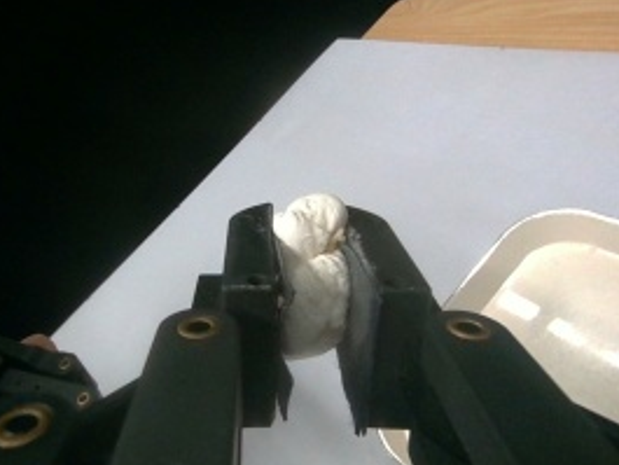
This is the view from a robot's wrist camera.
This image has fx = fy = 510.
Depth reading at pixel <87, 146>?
0.841m
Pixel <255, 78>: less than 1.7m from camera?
yes
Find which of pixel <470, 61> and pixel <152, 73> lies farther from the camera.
pixel <152, 73>
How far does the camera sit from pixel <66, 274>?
0.905m
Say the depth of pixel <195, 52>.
0.870m
